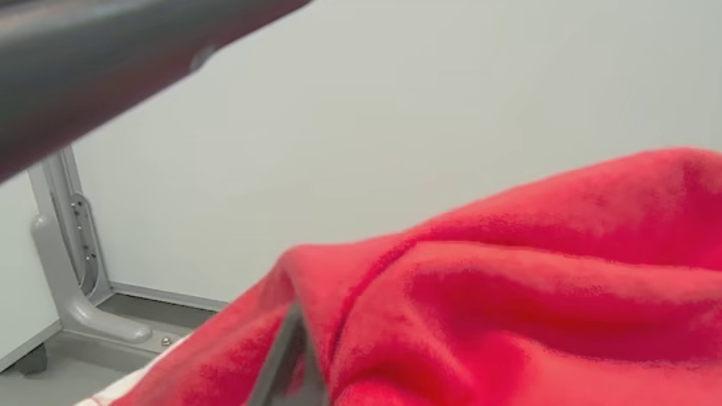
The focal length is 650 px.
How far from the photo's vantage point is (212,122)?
0.876m

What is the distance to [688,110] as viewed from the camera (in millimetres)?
678

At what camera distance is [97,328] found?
920mm

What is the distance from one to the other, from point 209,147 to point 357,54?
0.256 metres

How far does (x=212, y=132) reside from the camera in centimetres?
88.0

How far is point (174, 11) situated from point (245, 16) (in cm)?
1.5

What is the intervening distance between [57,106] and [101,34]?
0.54 inches

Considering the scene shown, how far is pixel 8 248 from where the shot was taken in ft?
2.783

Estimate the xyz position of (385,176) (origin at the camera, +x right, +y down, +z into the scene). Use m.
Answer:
(0.029, -0.032, 0.815)

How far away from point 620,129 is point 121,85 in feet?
2.211

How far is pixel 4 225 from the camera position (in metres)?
0.842

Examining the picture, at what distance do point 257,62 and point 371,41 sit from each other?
0.153 metres

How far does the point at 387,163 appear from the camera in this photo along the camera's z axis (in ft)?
2.654

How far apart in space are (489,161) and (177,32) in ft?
2.215

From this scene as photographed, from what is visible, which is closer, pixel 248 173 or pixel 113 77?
pixel 113 77

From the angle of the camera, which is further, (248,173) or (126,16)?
(248,173)

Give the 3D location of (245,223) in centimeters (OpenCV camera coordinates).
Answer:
(-16.7, 3.0, 91.6)

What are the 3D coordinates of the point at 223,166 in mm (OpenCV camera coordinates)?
(-193, -49, 895)

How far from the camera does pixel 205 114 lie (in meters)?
0.876

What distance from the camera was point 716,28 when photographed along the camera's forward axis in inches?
25.45
